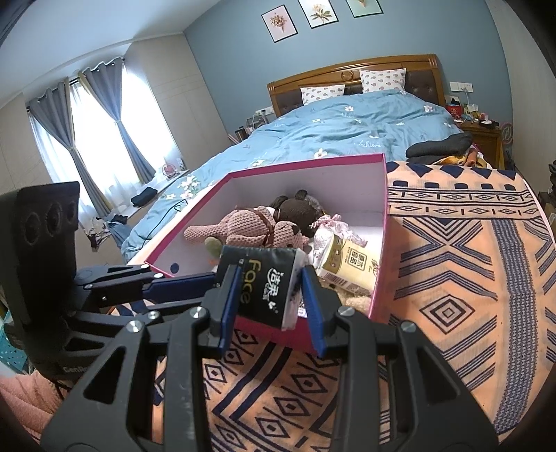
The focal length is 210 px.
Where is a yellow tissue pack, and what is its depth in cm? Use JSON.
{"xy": [351, 264], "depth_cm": 21.4}
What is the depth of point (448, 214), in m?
0.25
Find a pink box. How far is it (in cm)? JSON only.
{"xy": [379, 195], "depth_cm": 29.0}
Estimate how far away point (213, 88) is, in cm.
245.1
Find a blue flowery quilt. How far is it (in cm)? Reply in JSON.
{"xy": [348, 129], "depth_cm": 93.3}
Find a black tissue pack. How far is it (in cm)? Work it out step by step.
Position in the image: (264, 282)
Opposite edges: (251, 320), (266, 247)
Size in pixels = √((266 − 251)² + (320 − 247)²) = 75 px
Real size ≈ 4.4 cm
Depth = focal length × real size ÷ size in pixels = 210 × 4.4 ÷ 75 = 12.3 cm
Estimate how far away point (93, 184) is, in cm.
170.2
